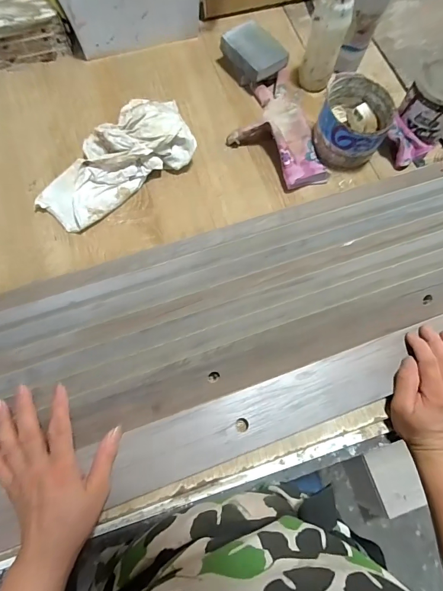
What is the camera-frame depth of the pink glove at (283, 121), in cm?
55.9
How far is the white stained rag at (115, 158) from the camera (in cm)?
51.6
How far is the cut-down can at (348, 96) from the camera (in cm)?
54.0
